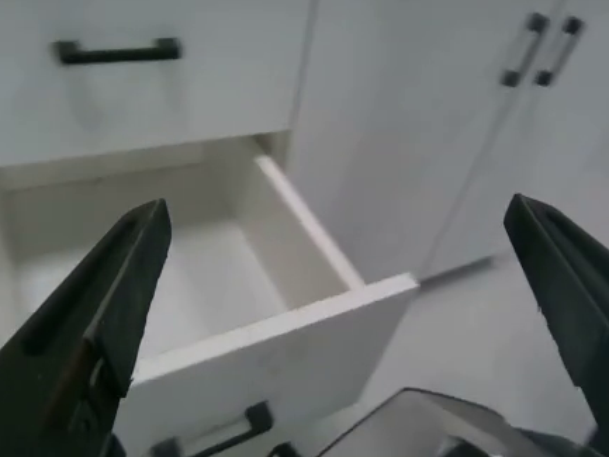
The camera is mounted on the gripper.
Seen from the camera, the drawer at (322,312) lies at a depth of 361mm.
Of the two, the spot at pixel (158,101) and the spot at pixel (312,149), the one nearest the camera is the spot at pixel (158,101).
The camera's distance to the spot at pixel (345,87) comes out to 562mm.
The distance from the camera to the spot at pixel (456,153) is 813mm.
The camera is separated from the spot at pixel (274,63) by 490mm.
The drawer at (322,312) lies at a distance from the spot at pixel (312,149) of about 298mm.
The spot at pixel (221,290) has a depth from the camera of 577mm.
